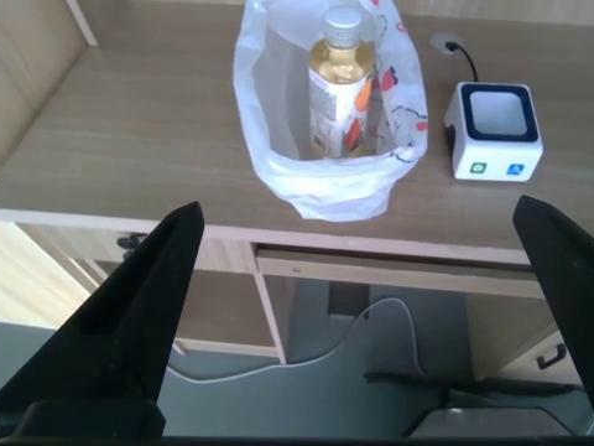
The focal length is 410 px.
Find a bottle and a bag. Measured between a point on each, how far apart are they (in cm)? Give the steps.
Bottle: pixel (342, 55), depth ≈ 39.5 cm
Bag: pixel (337, 190), depth ≈ 40.4 cm
Gap in the image plane ≈ 13.0 cm
Depth gap = 40.4 − 39.5 = 0.9 cm
Straight-line distance = √(gap in the image plane² + depth gap²) = √(13.0² + 0.9²) = 13.0 cm
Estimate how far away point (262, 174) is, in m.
0.40
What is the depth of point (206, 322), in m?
0.98
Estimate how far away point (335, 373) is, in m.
1.02
